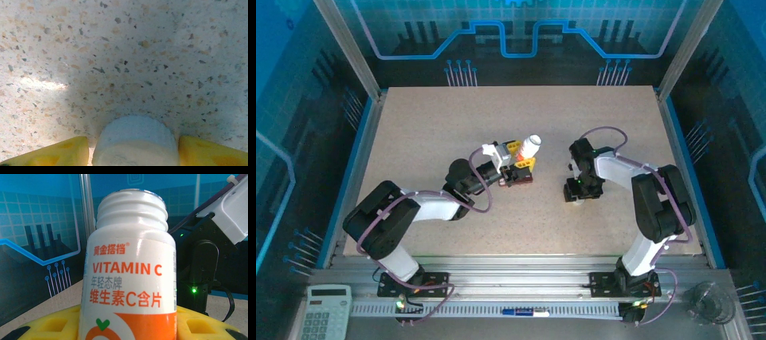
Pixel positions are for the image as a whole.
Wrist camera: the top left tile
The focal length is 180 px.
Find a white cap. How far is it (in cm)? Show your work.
Pixel: (136, 150)
Edges: (94, 151), (177, 151)
Span in the image = 177 - 94 = 83 px
Actual span: about 3.7 cm
Distance = focal length * actual span / span in the image = 180 * 3.7 / 83 = 8.0 cm
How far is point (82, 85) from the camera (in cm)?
8.3
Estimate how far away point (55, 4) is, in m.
0.069
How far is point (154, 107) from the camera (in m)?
0.084
